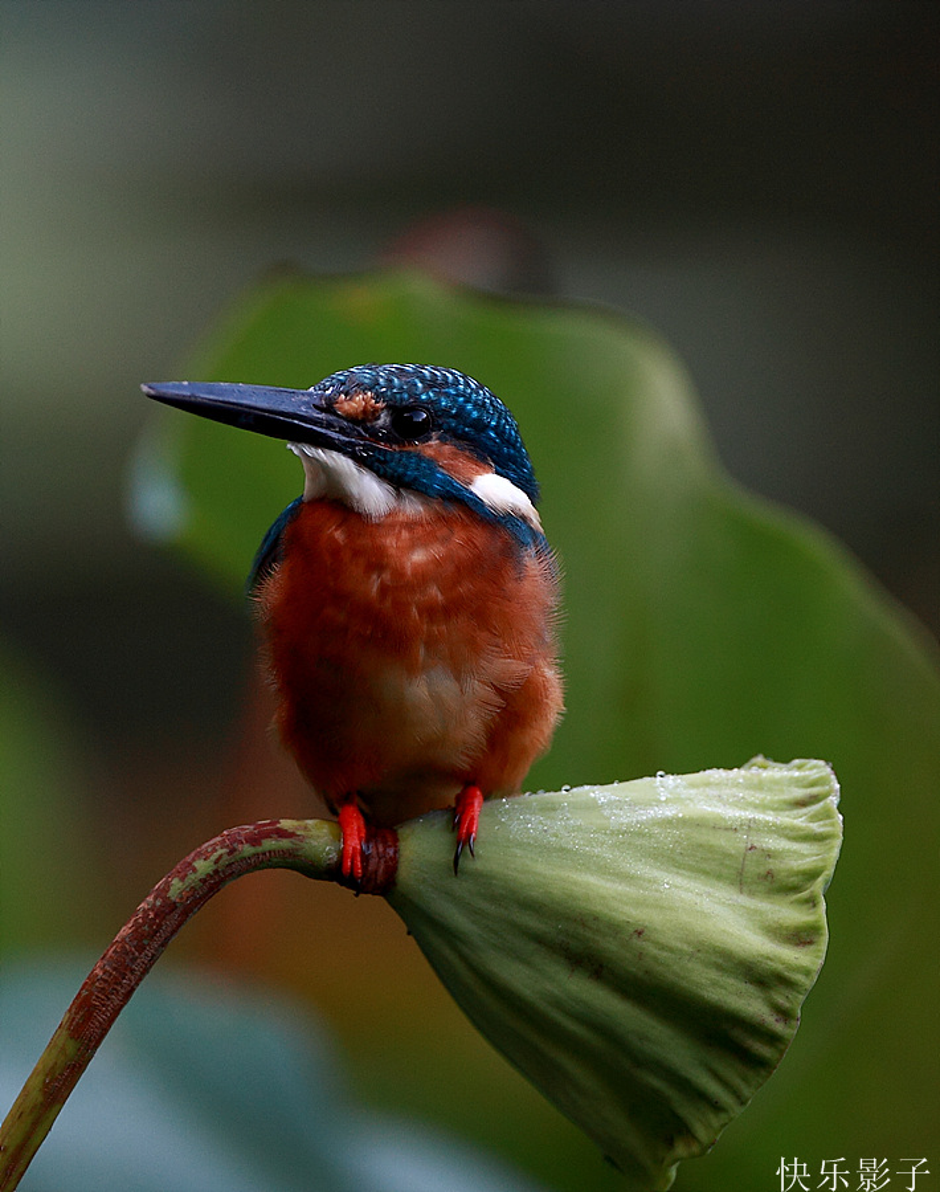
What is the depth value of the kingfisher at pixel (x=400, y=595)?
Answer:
About 33.1cm
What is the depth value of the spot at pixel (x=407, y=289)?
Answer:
About 41.5cm
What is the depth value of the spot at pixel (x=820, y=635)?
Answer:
About 38.9cm
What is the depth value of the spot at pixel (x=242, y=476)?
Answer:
About 43.4cm
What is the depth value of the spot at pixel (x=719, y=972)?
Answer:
About 30.1cm
